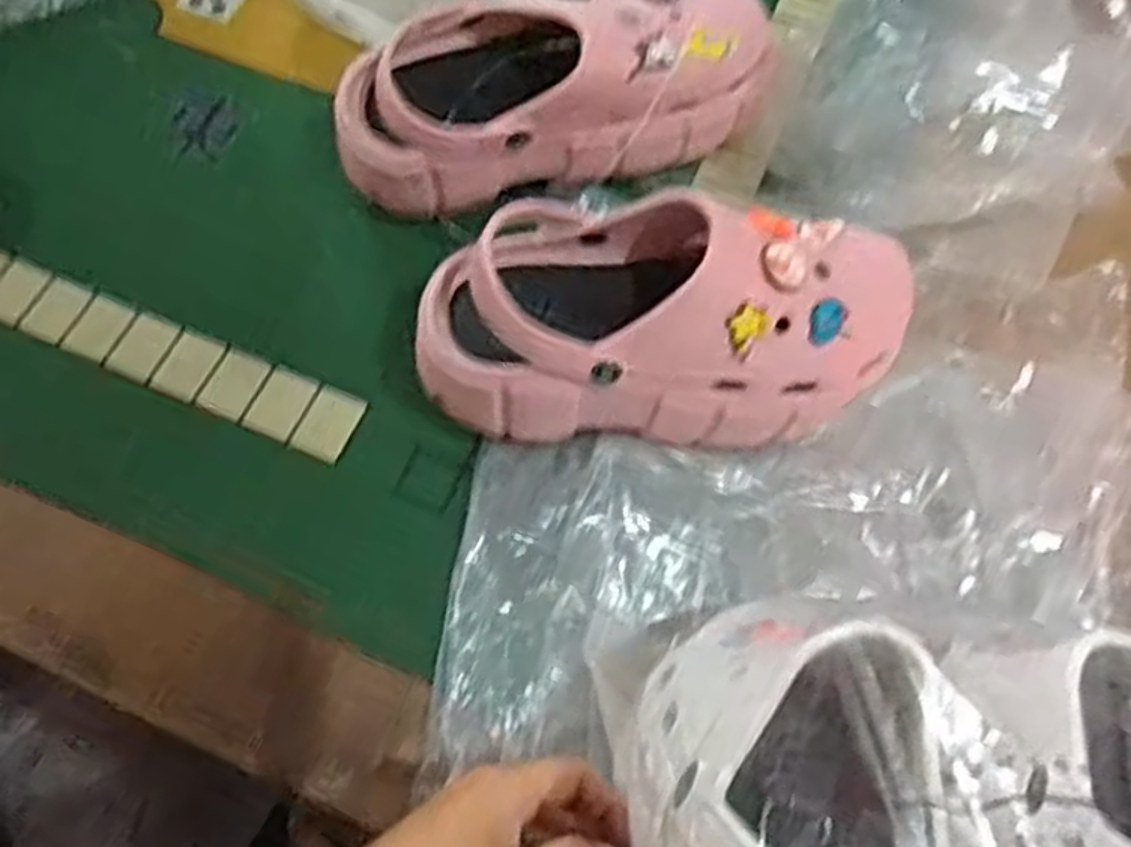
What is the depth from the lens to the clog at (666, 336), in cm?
52.9
